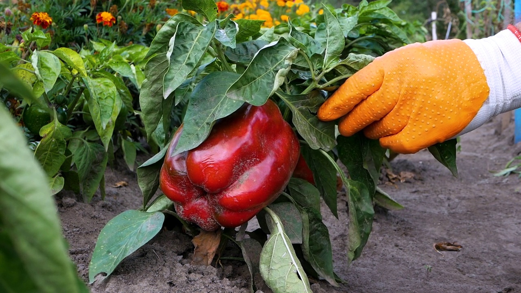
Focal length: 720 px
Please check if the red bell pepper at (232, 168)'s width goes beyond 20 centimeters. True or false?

False

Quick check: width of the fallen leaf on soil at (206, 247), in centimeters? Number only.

2.5

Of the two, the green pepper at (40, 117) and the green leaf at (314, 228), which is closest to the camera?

green leaf

